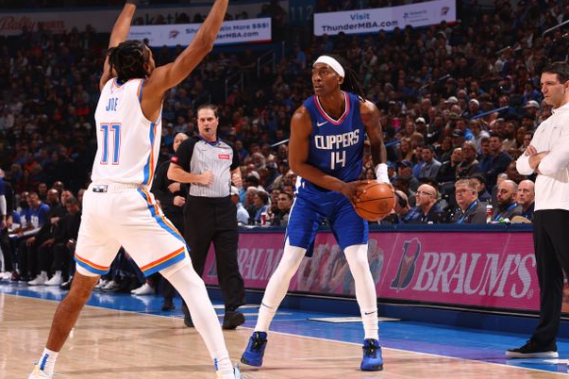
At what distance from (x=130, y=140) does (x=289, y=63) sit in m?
24.0

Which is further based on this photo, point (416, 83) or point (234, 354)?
point (416, 83)

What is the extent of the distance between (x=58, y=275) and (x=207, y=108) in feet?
28.8

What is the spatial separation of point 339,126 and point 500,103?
1201cm

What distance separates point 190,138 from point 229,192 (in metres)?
0.78

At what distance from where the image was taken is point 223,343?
571 cm

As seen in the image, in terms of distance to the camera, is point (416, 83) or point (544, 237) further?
point (416, 83)

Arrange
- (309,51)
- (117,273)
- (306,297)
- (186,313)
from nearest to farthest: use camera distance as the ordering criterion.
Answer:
1. (186,313)
2. (306,297)
3. (117,273)
4. (309,51)

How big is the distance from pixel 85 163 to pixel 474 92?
1168 centimetres

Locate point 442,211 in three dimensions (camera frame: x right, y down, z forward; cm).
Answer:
(209, 29, 1225)

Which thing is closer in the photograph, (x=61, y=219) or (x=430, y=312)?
(x=430, y=312)

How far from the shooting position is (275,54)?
1221 inches

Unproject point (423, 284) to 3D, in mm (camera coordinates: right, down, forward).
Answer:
(1611, 1101, 10746)

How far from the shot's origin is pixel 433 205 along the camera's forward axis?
12.4 metres

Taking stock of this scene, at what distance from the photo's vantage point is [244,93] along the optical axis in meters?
28.7

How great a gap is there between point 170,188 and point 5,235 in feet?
32.5

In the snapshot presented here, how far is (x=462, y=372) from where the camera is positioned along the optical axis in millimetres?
7030

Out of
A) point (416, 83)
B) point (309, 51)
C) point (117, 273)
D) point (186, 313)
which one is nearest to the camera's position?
point (186, 313)

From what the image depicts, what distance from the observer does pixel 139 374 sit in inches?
271

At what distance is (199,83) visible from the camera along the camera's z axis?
97.2 ft

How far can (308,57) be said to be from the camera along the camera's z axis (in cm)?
2883

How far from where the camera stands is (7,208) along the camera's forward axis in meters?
18.0

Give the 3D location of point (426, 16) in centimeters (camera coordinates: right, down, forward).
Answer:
(412, -504, 2676)
